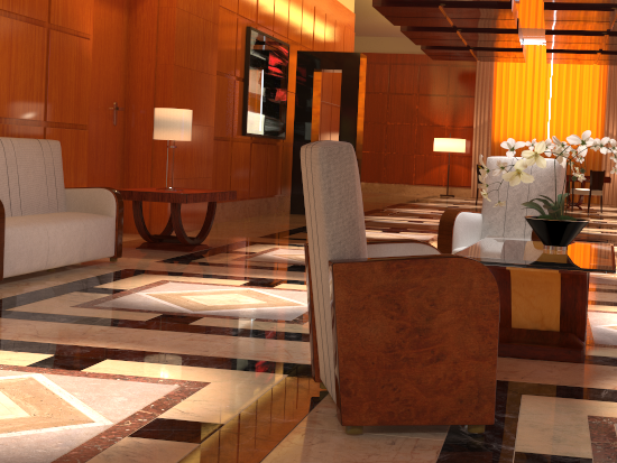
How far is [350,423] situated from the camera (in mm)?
3238

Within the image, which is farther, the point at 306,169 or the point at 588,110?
the point at 588,110

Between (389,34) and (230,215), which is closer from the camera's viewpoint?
(230,215)

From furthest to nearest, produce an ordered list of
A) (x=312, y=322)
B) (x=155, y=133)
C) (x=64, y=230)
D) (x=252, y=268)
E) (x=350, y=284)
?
(x=155, y=133), (x=252, y=268), (x=64, y=230), (x=312, y=322), (x=350, y=284)

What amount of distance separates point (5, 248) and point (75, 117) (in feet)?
8.68

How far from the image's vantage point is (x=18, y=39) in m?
7.77

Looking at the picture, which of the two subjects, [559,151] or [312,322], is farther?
[559,151]

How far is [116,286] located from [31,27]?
2.55m

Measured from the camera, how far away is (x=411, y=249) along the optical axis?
3854mm

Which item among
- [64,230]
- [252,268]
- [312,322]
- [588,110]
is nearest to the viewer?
[312,322]

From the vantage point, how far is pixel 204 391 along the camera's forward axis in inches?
151

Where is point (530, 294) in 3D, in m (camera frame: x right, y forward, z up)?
(1.05, 4.65, -0.30)

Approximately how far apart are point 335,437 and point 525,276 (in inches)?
65.5

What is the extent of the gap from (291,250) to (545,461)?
21.4 feet

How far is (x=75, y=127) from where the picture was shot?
882 centimetres

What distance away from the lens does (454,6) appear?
15.0m

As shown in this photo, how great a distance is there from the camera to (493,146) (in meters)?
25.7

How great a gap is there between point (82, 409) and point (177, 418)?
35cm

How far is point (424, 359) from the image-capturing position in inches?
128

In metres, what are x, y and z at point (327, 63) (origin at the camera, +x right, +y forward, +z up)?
(0.28, 14.97, 2.55)

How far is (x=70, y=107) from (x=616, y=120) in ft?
62.7

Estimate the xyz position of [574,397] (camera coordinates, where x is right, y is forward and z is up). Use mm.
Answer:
(1058, 3915, -660)

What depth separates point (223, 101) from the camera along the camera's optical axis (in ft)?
41.0
